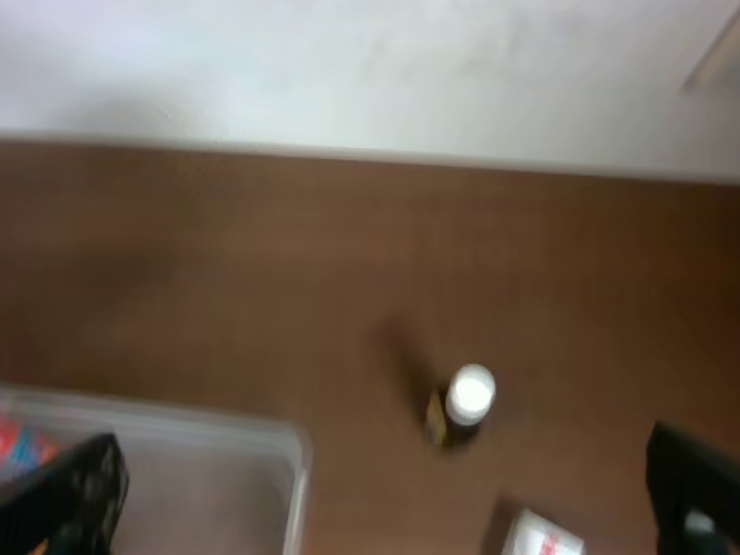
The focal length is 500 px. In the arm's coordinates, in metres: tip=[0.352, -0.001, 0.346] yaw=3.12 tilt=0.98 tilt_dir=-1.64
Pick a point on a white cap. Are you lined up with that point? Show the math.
White cap: at (470, 390)
Where the gripper would land if lowered vertically: (336, 549)
Offset right in the image ≈ 0.091 m
Offset up in the image ≈ 0.097 m
Image right, in the arm's axes = (cos(yaw), sin(yaw)) = (cos(3.12), sin(3.12)) = (-1.000, 0.022)
Image up, in the arm's axes = (-sin(yaw), cos(yaw)) = (-0.022, -1.000)
Move = offset right × image right + offset up × image up = 0.091 × (-1.000, 0.022) + 0.097 × (-0.022, -1.000) = (-0.093, -0.095) m
Target = tip + move = (0.352, -0.001) + (-0.093, -0.095) = (0.259, -0.096) m
Distance to move = √((-0.093)² + (-0.095)²) = 0.133 m
Lined up (within 0.02 m)? 0.133 ≥ 0.02, so no
